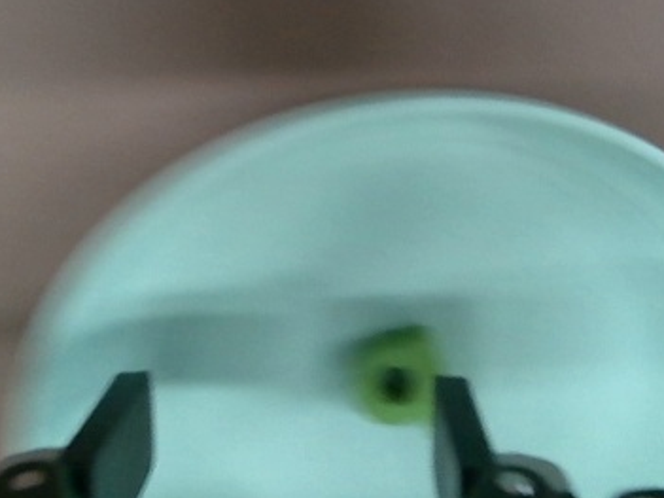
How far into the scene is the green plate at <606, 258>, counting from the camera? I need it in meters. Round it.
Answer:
0.19
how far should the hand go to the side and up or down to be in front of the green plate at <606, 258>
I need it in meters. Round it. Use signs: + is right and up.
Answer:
+0.08, +0.03
